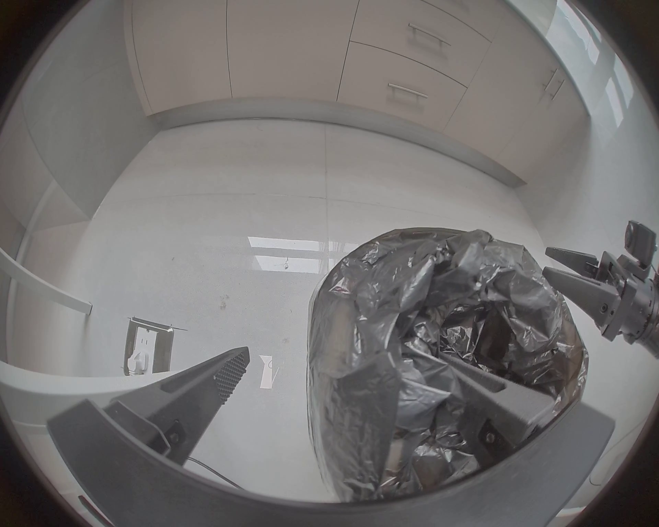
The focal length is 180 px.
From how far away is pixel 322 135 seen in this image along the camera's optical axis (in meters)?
0.564

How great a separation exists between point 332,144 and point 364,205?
0.962ft

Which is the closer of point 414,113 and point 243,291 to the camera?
point 243,291

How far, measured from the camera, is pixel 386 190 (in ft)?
1.550

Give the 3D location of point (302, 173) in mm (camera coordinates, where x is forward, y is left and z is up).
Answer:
(451, 73, 246)

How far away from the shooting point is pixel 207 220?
0.346m

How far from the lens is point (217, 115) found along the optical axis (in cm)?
52.4

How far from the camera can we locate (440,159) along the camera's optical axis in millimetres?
658

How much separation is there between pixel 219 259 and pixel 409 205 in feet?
1.616

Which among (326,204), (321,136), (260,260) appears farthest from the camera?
(321,136)

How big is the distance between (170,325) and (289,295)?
9.01 inches

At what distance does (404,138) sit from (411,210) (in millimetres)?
485

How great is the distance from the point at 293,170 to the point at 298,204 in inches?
5.31

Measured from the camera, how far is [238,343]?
0.255 metres

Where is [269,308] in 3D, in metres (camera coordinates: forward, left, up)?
(0.291, 0.102, -0.077)

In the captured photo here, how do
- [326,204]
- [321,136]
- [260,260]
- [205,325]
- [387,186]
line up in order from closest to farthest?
[205,325] < [260,260] < [326,204] < [387,186] < [321,136]

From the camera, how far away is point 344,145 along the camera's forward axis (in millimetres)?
549

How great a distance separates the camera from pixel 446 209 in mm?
491

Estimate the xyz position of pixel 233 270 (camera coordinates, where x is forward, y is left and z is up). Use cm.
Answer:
(30.9, 17.9, -1.3)

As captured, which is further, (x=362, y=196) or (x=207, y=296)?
(x=362, y=196)

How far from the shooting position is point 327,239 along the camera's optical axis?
0.371 m

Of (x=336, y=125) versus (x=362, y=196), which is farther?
(x=336, y=125)

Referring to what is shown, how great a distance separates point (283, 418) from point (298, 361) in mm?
96
